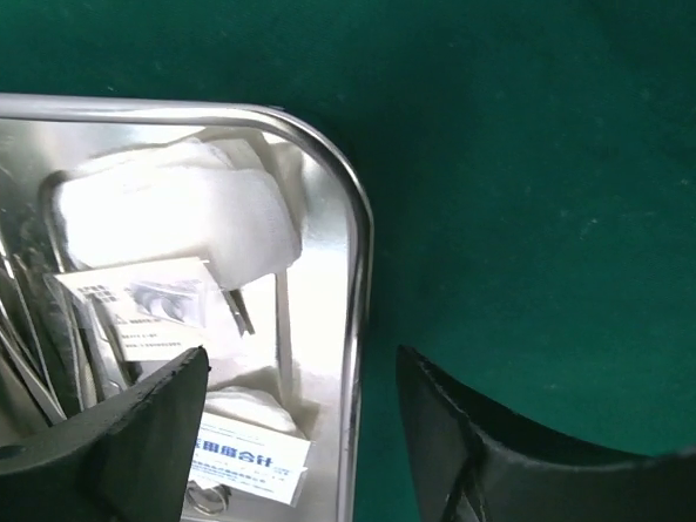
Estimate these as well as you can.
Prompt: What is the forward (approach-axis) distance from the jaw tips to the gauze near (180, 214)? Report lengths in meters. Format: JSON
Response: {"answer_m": 0.036}

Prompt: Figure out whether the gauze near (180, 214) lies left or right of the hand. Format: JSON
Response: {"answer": "left"}

